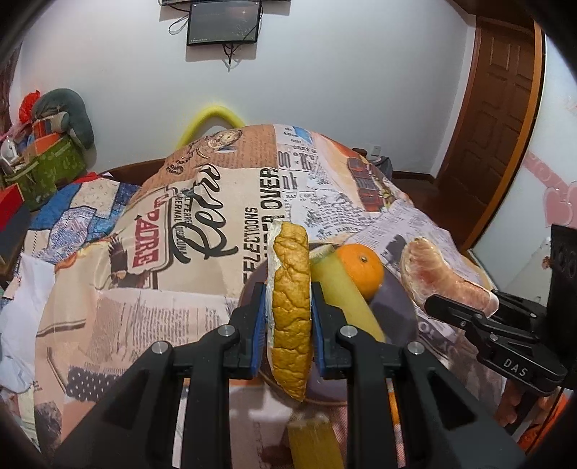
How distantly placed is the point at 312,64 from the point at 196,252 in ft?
4.566

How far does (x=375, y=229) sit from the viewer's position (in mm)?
358

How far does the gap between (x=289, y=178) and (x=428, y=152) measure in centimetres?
207.8

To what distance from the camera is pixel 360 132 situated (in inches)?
60.33

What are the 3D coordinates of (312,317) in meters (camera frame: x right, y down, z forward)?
(0.011, 0.039, 0.097)

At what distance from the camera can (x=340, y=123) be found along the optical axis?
1.450 m

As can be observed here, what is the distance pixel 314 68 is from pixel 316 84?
0.115 metres

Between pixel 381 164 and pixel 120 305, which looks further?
pixel 381 164

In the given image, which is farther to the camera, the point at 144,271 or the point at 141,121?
the point at 141,121

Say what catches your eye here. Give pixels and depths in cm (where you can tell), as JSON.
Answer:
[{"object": "yellow stalk", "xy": [314, 444]}, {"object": "dark round plate", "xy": [397, 314], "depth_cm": 22.2}, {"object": "newspaper-print cloth", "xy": [180, 307], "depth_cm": 20.1}]

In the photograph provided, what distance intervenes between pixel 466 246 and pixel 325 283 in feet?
4.768

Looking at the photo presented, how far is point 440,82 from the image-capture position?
1284 millimetres

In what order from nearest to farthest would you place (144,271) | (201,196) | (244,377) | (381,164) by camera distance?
1. (244,377)
2. (144,271)
3. (201,196)
4. (381,164)

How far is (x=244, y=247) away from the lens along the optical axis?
11.52 inches

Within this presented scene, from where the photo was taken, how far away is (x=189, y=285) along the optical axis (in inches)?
8.86

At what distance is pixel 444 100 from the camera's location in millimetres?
1424

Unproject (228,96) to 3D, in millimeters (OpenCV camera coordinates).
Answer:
(-366, -830, 1128)

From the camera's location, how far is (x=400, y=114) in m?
1.476
